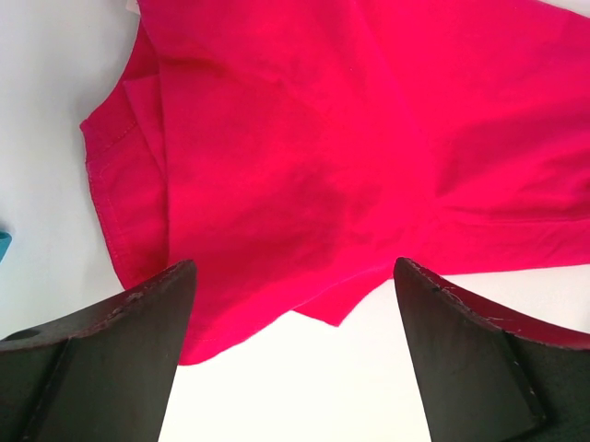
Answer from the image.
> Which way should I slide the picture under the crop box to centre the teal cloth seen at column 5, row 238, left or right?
right
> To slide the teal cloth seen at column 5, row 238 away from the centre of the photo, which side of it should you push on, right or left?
right
